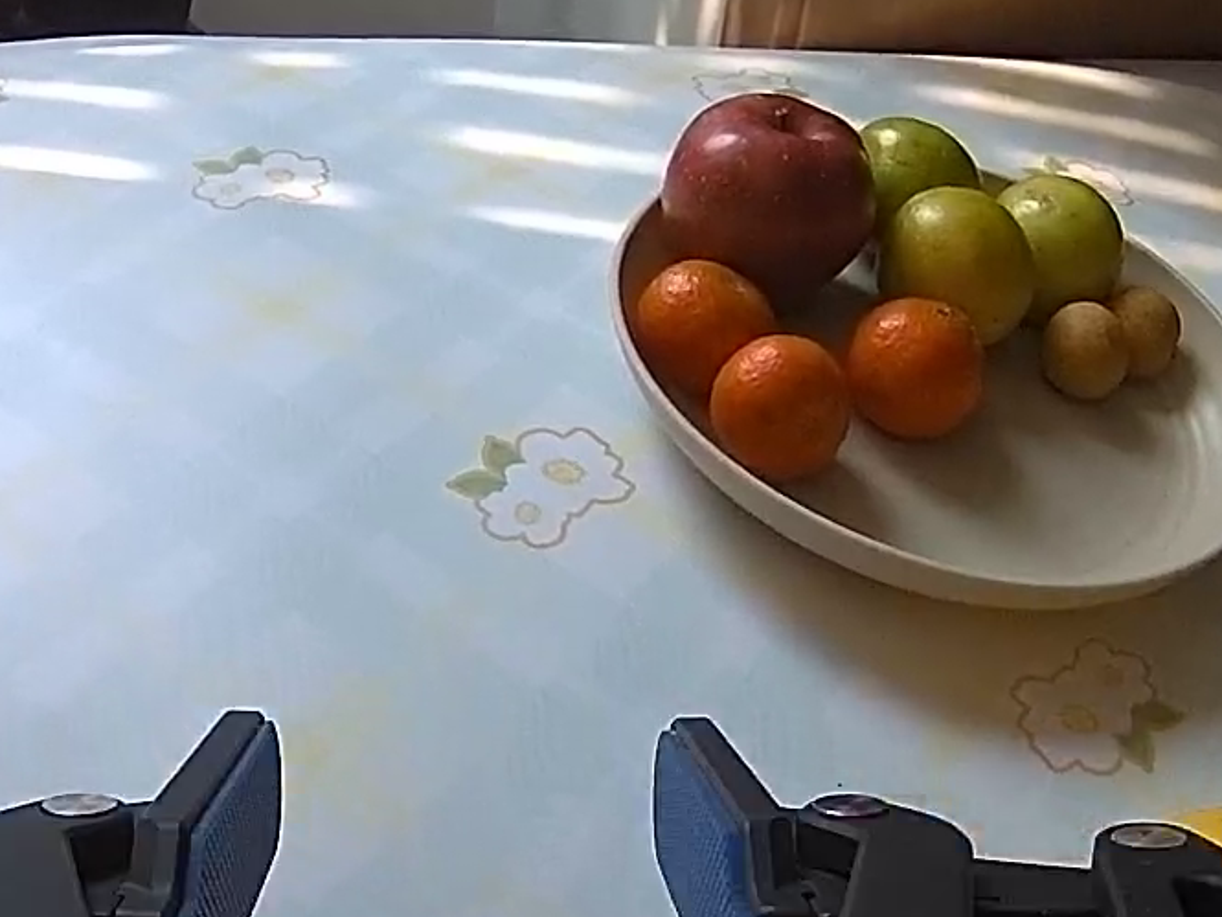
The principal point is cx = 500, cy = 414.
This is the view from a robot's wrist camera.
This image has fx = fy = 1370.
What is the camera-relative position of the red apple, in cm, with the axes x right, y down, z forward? 8.3, -6.0, 36.0
